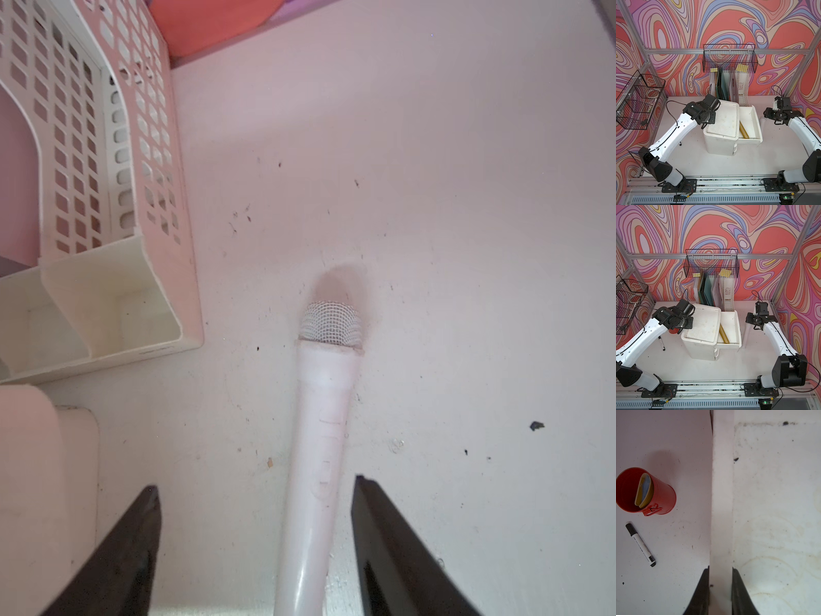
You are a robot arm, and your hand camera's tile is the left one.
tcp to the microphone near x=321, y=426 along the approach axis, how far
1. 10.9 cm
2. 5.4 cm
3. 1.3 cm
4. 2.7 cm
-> 1.
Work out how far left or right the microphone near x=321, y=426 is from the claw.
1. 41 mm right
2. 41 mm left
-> 1.
